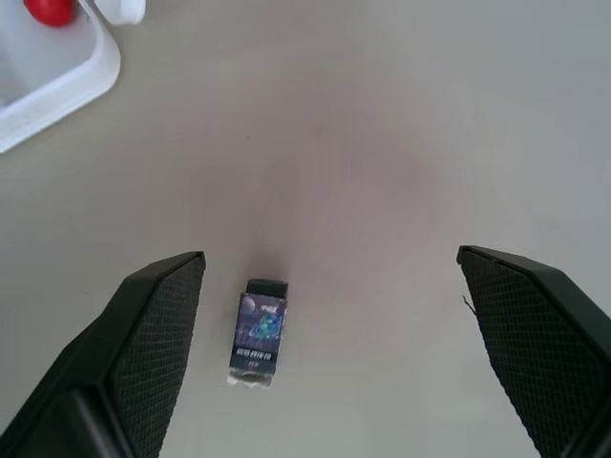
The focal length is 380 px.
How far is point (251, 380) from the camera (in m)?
0.139
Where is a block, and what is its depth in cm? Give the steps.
Location: (261, 334)
Edge pixels: (249, 386), (267, 279)
Apparent size = √((267 - 249)² + (386 - 279)²) = 109 px
Actual size ≈ 4.1 cm
Distance from the camera = focal length × actual size / apparent size = 380 × 4.1 / 109 = 14.3 cm
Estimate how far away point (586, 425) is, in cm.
6.0
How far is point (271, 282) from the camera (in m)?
0.151
